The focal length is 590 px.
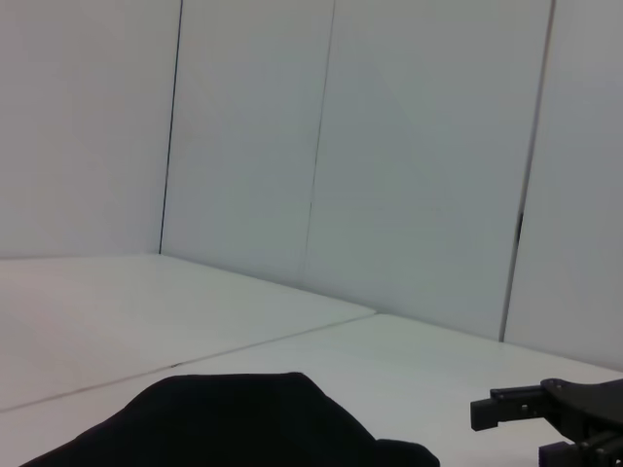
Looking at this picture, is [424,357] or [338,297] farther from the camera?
[338,297]

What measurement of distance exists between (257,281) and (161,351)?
44.5 cm

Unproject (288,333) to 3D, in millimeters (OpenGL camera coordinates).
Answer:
(-22, -127, -776)

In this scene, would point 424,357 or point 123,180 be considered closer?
point 424,357

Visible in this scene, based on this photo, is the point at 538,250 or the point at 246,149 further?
the point at 246,149

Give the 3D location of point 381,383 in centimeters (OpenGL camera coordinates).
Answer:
(8.0, -15.5, -62.4)

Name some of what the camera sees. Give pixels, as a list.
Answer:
- shirt (224, 424)

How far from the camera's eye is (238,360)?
2.127 ft

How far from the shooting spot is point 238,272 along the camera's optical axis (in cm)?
114.1

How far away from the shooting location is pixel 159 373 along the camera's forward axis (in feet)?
1.92

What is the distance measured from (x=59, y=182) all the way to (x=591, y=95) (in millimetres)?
861

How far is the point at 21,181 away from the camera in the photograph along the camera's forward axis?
101.4cm

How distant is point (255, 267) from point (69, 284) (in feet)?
1.10

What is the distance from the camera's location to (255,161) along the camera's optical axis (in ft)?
3.60

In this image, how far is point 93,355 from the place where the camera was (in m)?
0.61

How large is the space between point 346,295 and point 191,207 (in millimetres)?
388

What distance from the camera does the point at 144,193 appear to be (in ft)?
3.92

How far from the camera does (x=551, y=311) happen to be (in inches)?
32.42
